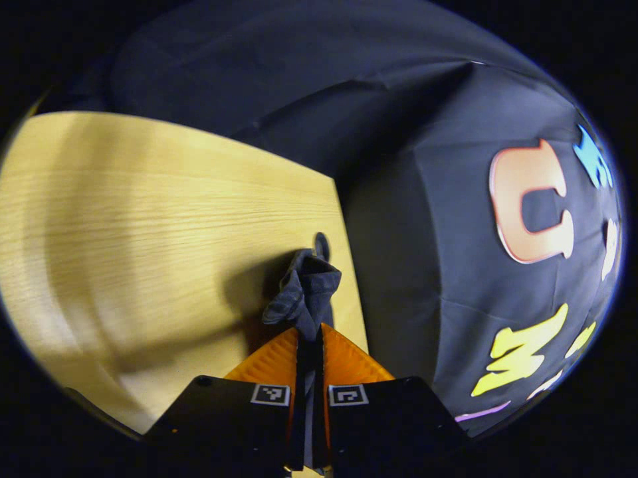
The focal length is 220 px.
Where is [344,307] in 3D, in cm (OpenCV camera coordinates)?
(4.7, 14.1, 36.4)

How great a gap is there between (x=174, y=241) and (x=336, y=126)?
17.96 inches

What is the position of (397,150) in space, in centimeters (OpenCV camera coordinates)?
(15.9, -20.5, 37.8)

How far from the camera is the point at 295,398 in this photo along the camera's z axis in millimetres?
58

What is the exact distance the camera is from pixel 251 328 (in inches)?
6.31

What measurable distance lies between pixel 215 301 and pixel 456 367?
1.886ft

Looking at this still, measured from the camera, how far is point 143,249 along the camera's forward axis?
9.7 cm

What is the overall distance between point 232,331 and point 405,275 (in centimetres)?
35.0

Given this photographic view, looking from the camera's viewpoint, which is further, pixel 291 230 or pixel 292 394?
pixel 291 230

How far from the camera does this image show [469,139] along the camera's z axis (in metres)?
0.305

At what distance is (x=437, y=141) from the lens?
334 millimetres

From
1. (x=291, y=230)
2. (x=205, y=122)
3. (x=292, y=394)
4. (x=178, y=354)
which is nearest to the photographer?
(x=292, y=394)

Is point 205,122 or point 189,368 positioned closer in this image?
point 189,368

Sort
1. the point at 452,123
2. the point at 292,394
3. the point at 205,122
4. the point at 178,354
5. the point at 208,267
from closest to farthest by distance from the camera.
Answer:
the point at 292,394, the point at 178,354, the point at 208,267, the point at 452,123, the point at 205,122

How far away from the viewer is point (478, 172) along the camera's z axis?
1.024ft

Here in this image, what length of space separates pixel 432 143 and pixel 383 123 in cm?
12.3

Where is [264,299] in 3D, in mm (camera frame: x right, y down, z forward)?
(-50, 63, 186)

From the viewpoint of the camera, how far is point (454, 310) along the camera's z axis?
35.7 cm

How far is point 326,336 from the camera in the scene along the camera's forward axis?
0.399 ft

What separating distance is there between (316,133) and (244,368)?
0.517m

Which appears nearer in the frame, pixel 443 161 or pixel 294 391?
pixel 294 391

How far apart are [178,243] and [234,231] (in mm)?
56

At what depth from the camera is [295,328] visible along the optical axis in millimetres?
129
